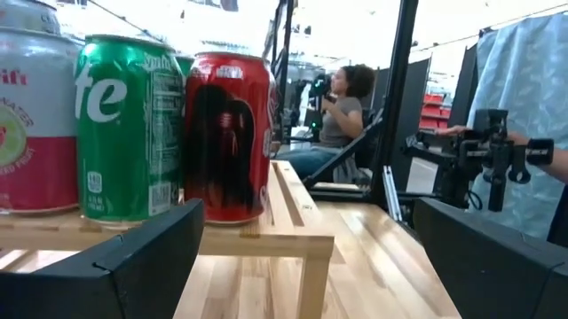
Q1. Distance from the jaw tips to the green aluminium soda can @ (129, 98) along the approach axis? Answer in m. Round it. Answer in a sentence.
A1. For the fingertips to be even with the green aluminium soda can @ (129, 98), the arm must advance 0.08 meters.

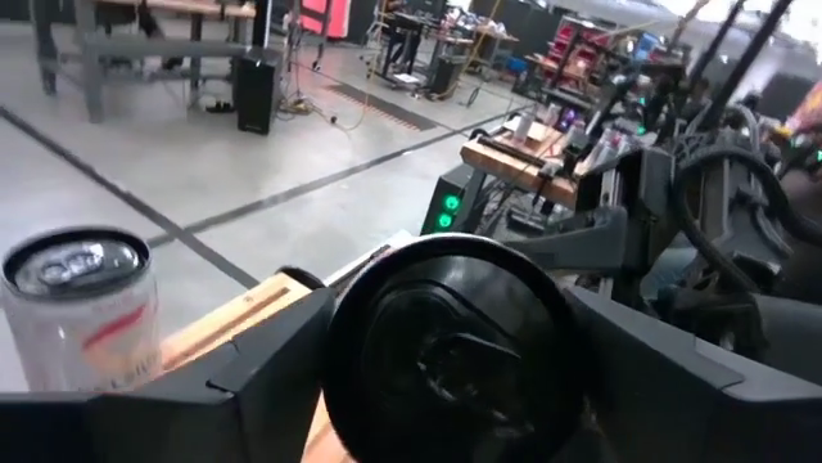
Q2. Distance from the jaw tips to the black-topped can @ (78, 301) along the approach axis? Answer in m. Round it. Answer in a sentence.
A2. For the fingertips to be even with the black-topped can @ (78, 301), the arm must advance 0.06 meters.

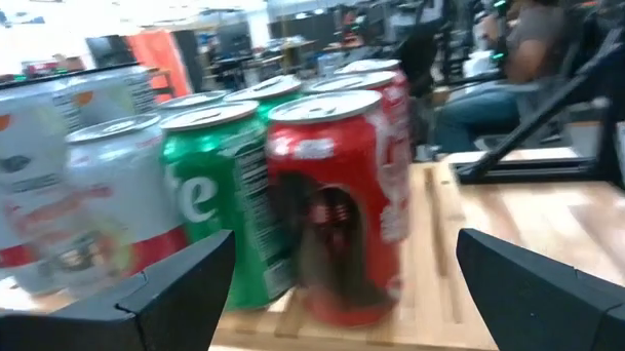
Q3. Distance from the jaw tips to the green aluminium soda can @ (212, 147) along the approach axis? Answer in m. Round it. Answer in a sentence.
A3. For the fingertips to be even with the green aluminium soda can @ (212, 147), the arm must advance 0.06 meters.

